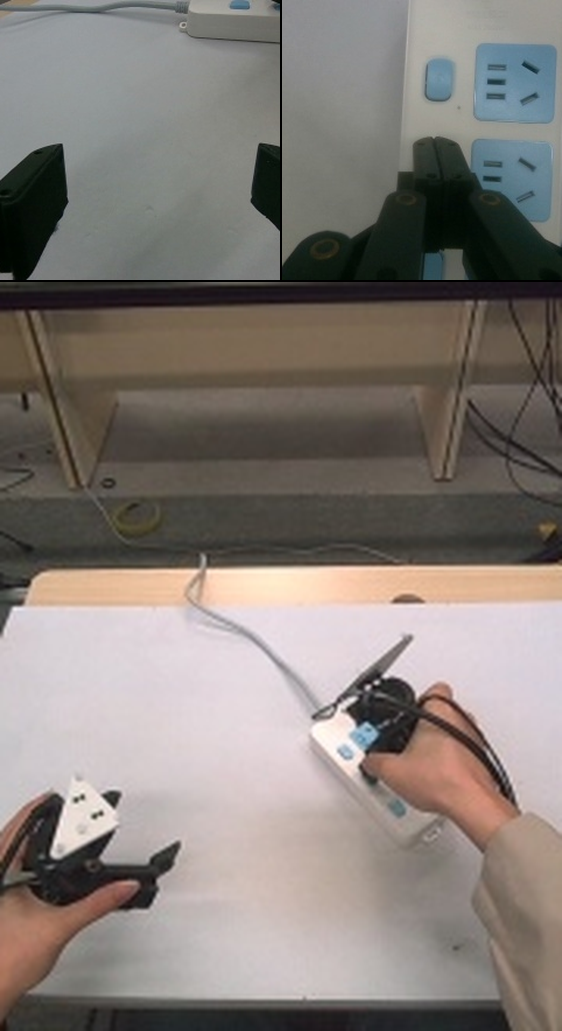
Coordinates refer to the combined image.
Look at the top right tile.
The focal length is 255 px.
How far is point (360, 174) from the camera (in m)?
0.14
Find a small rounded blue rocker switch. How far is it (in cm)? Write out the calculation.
Location: (440, 78)
Endpoints: (438, 58), (438, 100)
Span in pixels = 100 - 58 = 42 px
True span ~ 1.9 cm
Distance from the camera = focal length * true span / span in pixels = 255 * 1.9 / 42 = 11.5 cm
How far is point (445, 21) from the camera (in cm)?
11.3
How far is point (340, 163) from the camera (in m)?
0.15
